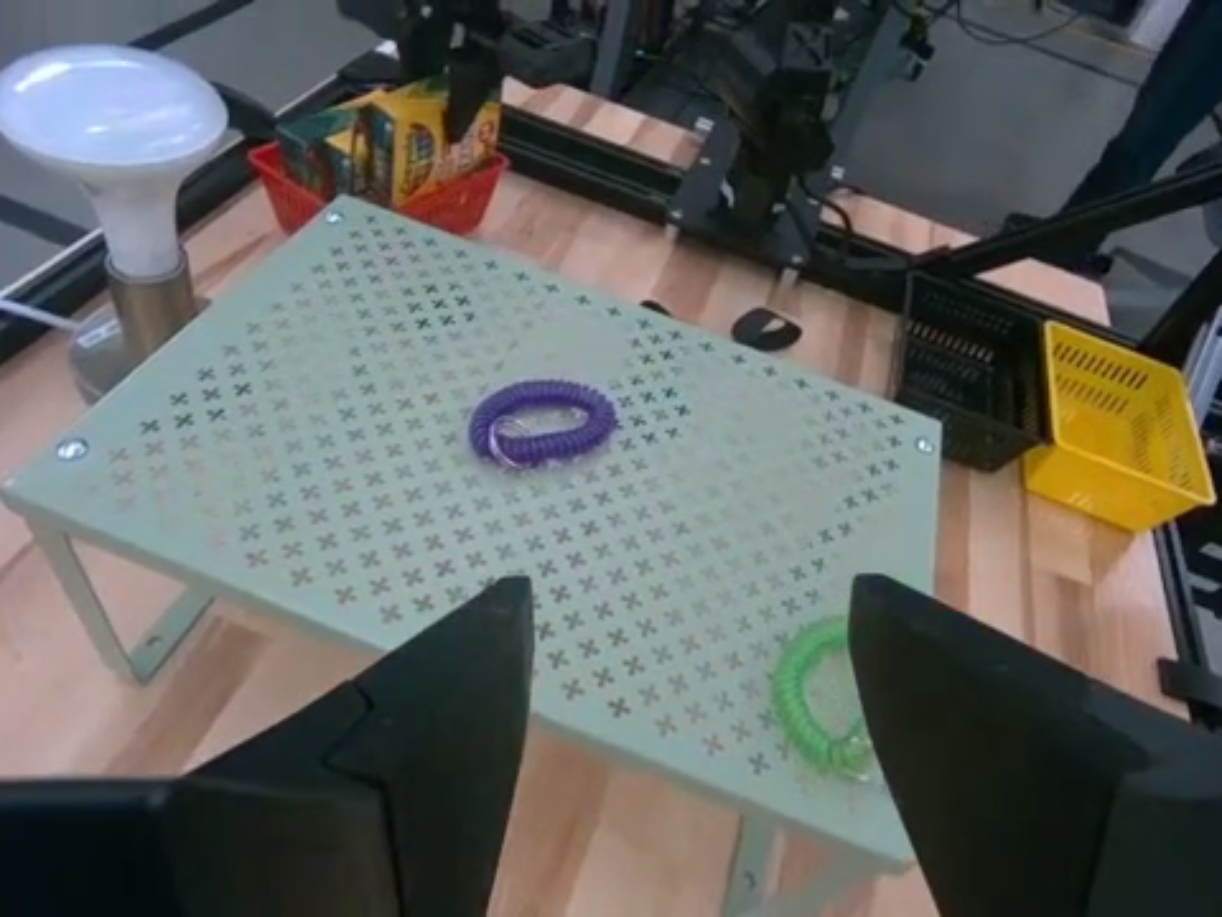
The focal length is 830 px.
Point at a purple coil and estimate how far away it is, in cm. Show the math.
Position in the image: (546, 393)
Edges: (469, 424), (614, 424)
Size in pixels = 614 - 469 = 145 px
Real size ≈ 5.9 cm
Distance from the camera = focal length × real size / size in pixels = 830 × 5.9 / 145 = 33.8 cm
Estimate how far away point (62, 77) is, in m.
0.361
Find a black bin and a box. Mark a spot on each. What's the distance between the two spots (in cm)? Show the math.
Black bin: at (968, 378), depth ≈ 65.9 cm
Box: at (413, 161), depth ≈ 54.5 cm
Difference across the image ≈ 43.6 cm
Depth difference = 65.9 - 54.5 = 11.4 cm
Straight-line distance = √(difference across the image² + depth difference²) = √(43.6² + 11.4²) = 45.1 cm
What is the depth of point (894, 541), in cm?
33.9
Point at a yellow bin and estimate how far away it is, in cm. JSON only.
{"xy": [1121, 398], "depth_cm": 65.5}
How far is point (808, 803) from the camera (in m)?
0.258
